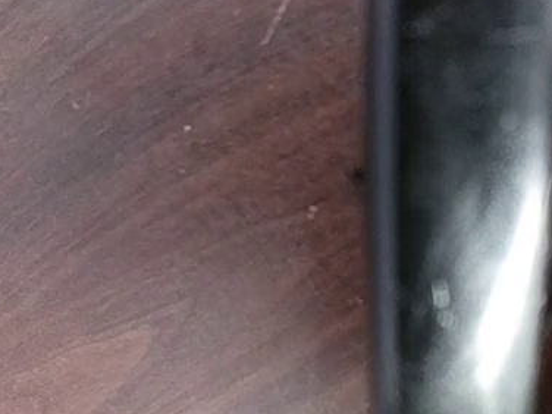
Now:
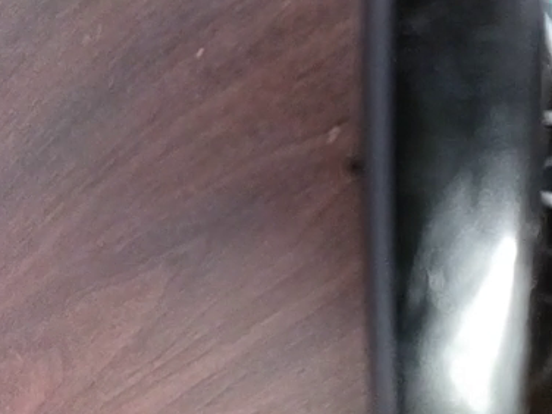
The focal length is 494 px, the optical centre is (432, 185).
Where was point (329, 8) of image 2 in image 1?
[311, 93]
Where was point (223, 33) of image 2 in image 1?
[211, 111]
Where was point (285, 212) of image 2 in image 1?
[266, 280]
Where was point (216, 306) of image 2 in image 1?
[198, 364]
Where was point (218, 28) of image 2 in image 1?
[205, 106]
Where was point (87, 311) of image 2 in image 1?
[69, 366]
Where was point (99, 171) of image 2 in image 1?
[85, 233]
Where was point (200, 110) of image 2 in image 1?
[187, 183]
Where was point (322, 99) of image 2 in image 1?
[302, 178]
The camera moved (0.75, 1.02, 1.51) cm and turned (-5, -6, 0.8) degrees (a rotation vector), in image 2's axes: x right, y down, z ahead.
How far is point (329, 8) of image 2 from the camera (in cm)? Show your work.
Match in image 1: (311, 93)
Lens distortion: too large to triangulate
Estimated depth ≈ 13.8 cm
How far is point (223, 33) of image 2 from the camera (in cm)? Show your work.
Match in image 1: (211, 111)
Lens distortion: too large to triangulate
Estimated depth ≈ 13.7 cm
